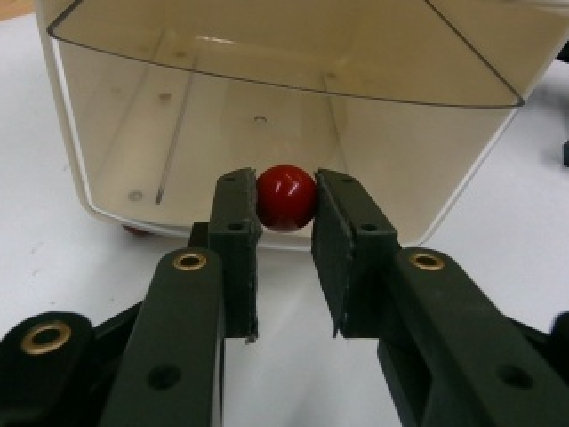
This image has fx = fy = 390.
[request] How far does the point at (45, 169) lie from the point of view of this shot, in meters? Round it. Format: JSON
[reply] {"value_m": 0.16}
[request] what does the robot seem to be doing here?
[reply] it seems to be gripping a small red ball or knob at the front of a plastic container.
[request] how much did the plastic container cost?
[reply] i can't tell its price from a photo.
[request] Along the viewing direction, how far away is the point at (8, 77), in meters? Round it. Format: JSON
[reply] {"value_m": 0.21}
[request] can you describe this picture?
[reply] a black two-fingered gripper has a shiny red ball-shaped thing between its fingertips, in front of a beige see-through plastic container on a white surface.
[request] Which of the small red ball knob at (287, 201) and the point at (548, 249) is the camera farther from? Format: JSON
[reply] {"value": "point at (548, 249)"}
